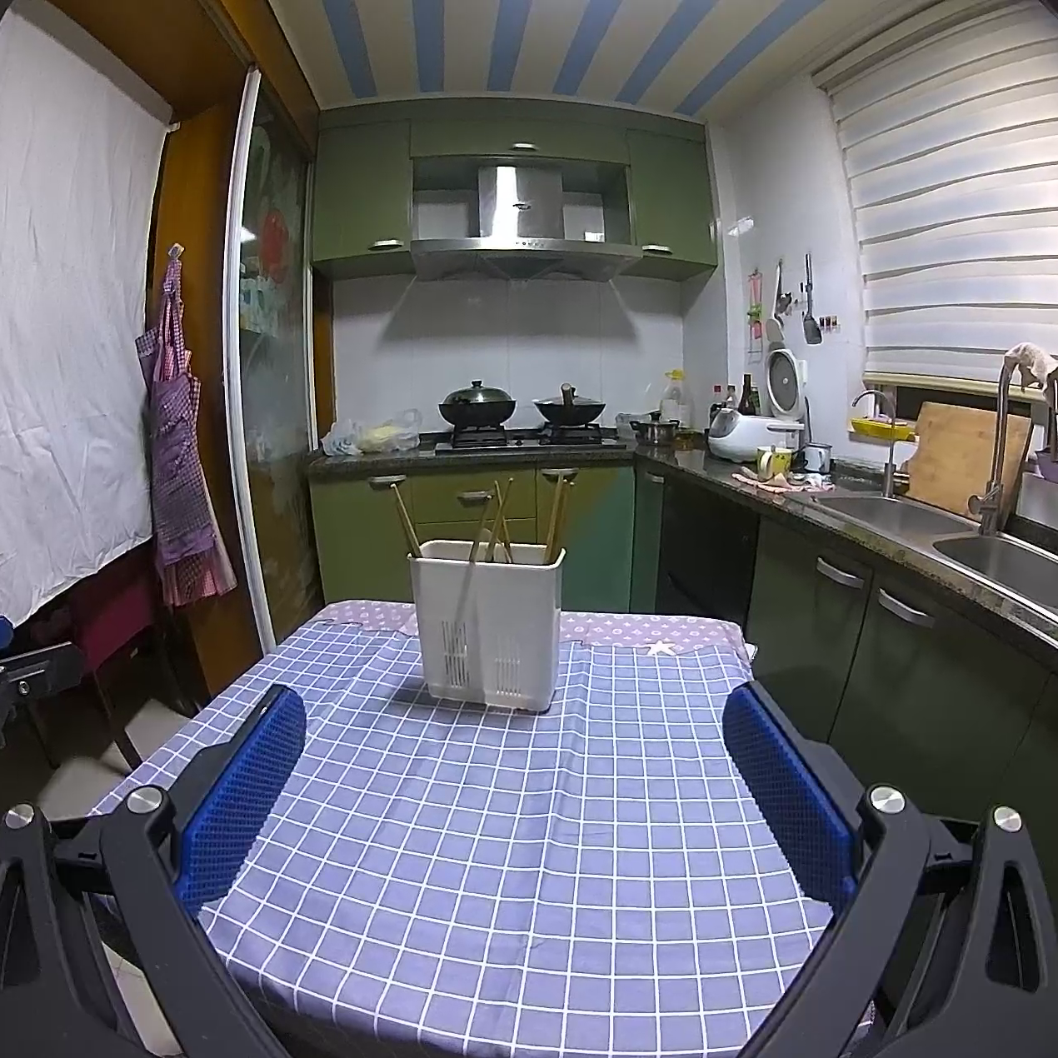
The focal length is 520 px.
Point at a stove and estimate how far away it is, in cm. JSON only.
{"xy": [525, 436], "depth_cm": 211.6}
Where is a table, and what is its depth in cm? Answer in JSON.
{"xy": [511, 833], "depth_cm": 35.0}
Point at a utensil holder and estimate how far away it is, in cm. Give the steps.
Position in the image: (486, 628)
Opposite edges: (417, 622), (559, 629)
Apparent size = √((559 - 417)² + (629 - 622)²) = 142 px
Actual size ≈ 14.3 cm
Depth = focal length × actual size / apparent size = 520 × 14.3 / 142 = 52.4 cm
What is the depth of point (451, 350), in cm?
229.5
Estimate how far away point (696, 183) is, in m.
1.79
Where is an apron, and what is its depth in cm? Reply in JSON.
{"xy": [177, 466], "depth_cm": 119.7}
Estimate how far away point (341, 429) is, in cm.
207.5
